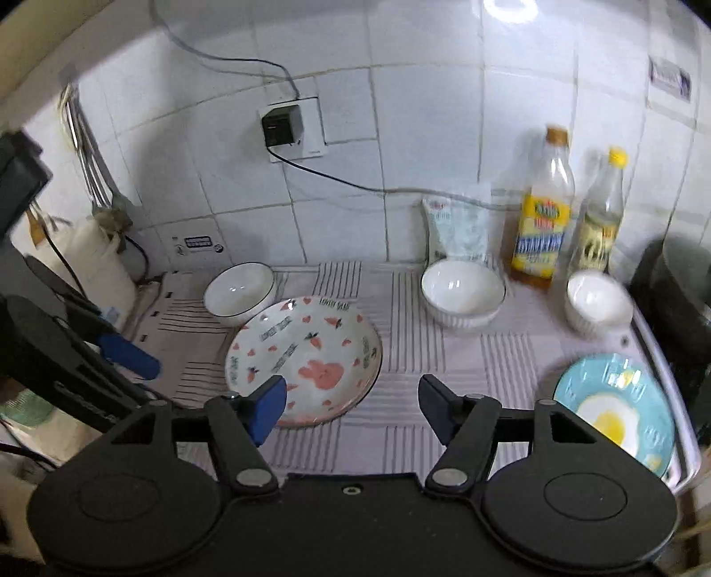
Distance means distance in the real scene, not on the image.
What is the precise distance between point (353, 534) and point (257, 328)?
1.380 feet

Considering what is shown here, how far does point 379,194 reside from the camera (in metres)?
0.484

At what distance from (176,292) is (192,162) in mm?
245

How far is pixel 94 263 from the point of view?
0.454 metres

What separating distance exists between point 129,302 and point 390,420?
52.9 cm

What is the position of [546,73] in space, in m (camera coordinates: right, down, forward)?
(0.263, -0.308, 0.308)

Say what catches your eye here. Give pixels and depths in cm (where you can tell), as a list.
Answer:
- cable (297, 94)
- blue fried-egg plate (616, 411): 29.2 cm
- white bag (458, 231): 45.7 cm

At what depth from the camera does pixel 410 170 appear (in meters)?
0.451

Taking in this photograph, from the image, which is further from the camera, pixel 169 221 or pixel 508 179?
pixel 169 221

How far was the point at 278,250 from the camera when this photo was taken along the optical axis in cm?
57.7

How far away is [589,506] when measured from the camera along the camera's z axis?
4.0 centimetres

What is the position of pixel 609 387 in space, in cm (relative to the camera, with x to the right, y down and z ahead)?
(32.0, 10.0, 31.2)

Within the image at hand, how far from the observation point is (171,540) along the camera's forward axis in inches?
1.46

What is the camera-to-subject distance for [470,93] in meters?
0.356

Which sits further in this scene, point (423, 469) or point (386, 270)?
point (386, 270)

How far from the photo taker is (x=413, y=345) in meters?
0.424

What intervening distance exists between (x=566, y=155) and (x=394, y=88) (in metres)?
0.242

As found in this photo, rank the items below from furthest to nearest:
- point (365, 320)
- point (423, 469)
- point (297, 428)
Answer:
point (365, 320) → point (297, 428) → point (423, 469)
